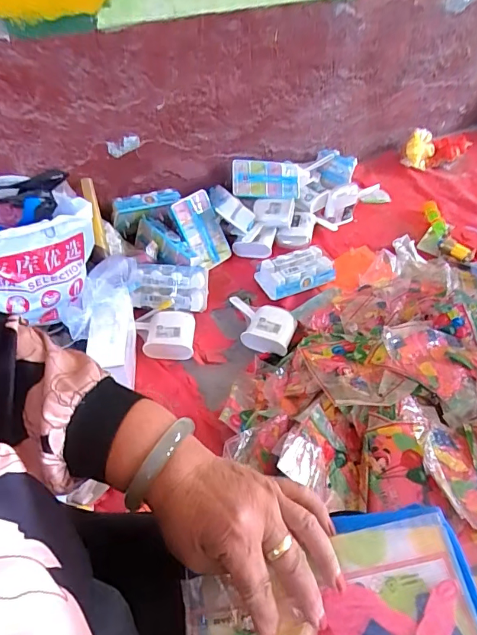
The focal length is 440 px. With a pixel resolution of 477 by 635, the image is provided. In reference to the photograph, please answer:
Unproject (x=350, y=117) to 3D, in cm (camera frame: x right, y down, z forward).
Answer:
(33.9, -60.3, 132.7)

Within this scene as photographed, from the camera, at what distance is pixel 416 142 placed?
143.2 centimetres

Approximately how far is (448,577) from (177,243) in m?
0.90

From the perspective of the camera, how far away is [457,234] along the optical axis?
46.27 inches

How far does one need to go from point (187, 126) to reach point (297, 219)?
38.2cm

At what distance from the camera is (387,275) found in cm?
112.6

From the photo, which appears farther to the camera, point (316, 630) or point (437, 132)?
point (437, 132)

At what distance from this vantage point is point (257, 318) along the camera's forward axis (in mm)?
997

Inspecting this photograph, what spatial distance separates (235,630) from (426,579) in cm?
13.2

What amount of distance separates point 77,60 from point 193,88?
244 millimetres

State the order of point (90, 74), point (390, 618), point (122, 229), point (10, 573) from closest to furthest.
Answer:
point (10, 573), point (390, 618), point (90, 74), point (122, 229)

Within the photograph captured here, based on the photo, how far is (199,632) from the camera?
285 mm

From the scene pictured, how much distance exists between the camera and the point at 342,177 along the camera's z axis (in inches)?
51.15

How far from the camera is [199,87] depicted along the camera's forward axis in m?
0.99

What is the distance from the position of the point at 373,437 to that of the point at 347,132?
998mm

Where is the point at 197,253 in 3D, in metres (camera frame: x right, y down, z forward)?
(-0.103, -0.163, 1.114)

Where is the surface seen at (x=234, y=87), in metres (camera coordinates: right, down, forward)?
(-0.009, -0.545, 1.041)

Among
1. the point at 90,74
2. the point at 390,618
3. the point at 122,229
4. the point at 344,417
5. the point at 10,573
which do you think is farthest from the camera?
the point at 122,229

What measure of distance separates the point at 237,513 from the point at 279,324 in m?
0.72

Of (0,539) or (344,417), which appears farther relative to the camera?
(344,417)

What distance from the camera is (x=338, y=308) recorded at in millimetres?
1024

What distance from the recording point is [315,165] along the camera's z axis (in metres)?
1.29

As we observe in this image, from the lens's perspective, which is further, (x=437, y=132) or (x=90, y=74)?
(x=437, y=132)
